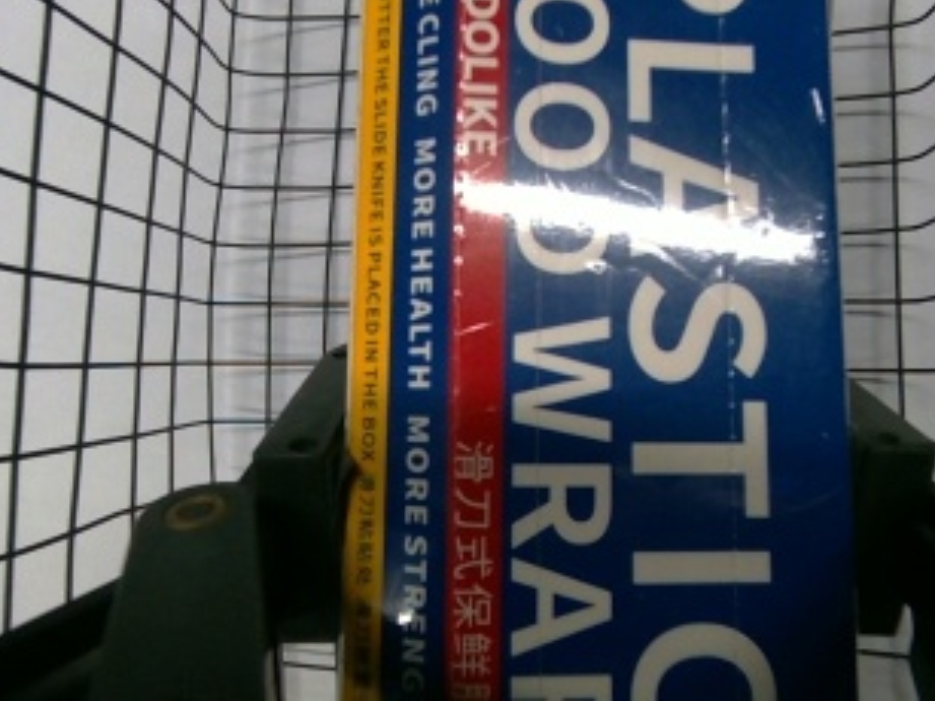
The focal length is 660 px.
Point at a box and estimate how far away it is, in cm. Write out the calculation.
Location: (601, 553)
Edges: (354, 333), (839, 333)
Size in pixels = 839 - 354 = 485 px
Physical size ≈ 4.4 cm
Distance = focal length · physical size / size in pixels = 660 · 4.4 / 485 = 6.0 cm
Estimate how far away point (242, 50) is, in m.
0.159
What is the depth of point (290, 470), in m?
0.060
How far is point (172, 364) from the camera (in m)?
0.146
